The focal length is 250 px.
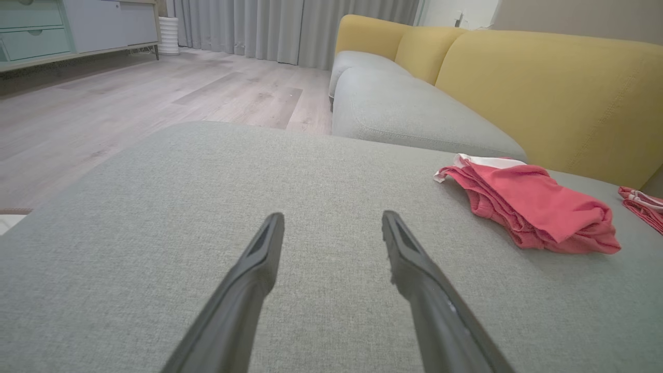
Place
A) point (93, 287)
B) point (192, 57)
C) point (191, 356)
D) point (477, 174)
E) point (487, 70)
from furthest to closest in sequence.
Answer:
point (192, 57) → point (487, 70) → point (477, 174) → point (93, 287) → point (191, 356)

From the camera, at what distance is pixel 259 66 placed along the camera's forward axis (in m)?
3.079

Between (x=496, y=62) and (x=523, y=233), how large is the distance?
3.616ft

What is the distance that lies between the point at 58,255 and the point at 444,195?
412 mm

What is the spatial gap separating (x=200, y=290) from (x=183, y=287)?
1.4 cm

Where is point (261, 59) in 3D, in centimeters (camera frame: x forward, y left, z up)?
(350.1, 97.9, 193.5)

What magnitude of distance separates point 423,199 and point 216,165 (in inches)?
10.89

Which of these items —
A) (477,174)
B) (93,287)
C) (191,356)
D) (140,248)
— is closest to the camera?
(191,356)

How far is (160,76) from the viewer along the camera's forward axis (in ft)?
6.696

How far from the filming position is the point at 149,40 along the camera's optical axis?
95.14 inches

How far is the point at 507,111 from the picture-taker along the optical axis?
935mm

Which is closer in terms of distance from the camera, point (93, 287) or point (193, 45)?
point (93, 287)

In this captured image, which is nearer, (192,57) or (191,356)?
(191,356)

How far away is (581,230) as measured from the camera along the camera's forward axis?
0.266 metres

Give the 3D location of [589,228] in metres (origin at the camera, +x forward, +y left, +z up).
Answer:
(0.268, -0.286, -0.034)

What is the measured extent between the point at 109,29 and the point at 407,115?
2.525m

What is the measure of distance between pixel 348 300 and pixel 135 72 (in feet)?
8.937

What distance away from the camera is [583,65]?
0.669 m

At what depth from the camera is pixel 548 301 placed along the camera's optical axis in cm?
23.0

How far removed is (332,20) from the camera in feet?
10.909

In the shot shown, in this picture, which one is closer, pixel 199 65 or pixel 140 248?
pixel 140 248

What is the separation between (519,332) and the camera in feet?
0.672

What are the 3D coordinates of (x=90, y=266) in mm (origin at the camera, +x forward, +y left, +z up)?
(197, 196, -56)
